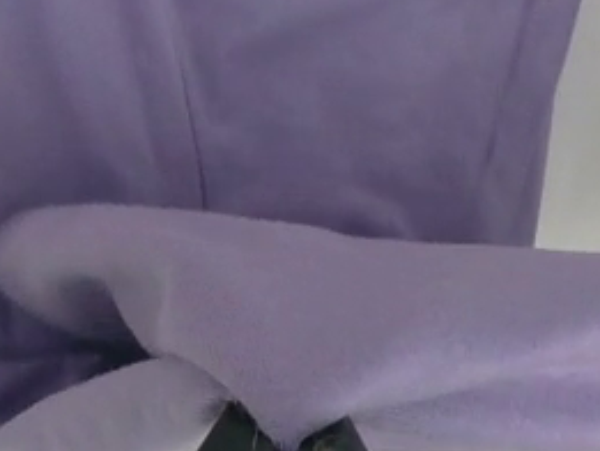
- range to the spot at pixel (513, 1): 37.1 centimetres.
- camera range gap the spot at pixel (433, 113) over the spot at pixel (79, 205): 9.3 centimetres.
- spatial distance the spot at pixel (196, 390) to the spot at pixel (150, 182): 15.4 centimetres.
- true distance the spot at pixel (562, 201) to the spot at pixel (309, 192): 12.2 centimetres.
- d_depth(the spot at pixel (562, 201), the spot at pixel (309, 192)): 6.6 centimetres.
